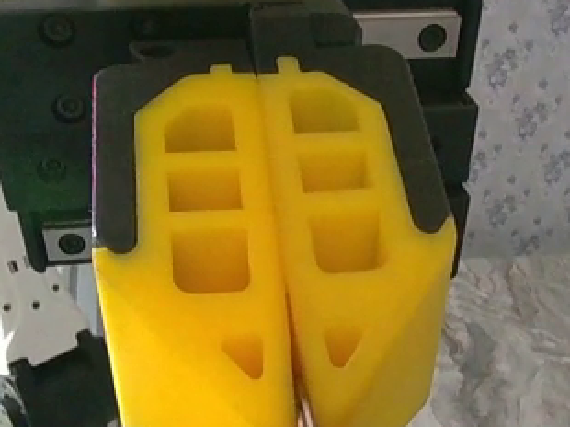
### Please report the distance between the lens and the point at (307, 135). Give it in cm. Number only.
11.0

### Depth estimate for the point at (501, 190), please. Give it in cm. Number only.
90.6

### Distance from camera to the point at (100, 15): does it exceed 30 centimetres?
no

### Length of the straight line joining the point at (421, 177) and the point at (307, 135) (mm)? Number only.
18

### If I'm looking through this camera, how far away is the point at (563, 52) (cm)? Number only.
81.0

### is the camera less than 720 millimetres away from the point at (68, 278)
yes

